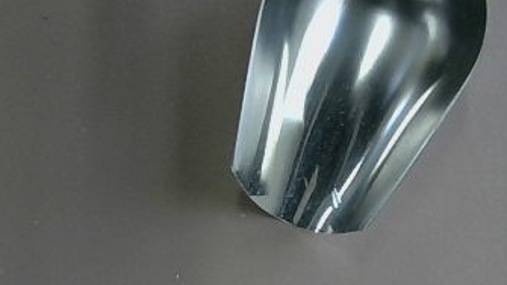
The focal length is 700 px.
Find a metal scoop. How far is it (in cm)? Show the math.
Pixel: (373, 9)
Edges: (256, 29), (469, 72)
Size in the image = √((469 − 256)² + (72 − 29)²) = 217 px
Actual size ≈ 9.4 cm
Depth = focal length × actual size ÷ size in the image = 700 × 9.4 ÷ 217 = 30.3 cm
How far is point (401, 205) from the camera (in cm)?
34.0
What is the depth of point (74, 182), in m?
0.334
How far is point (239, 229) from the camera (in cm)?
33.7
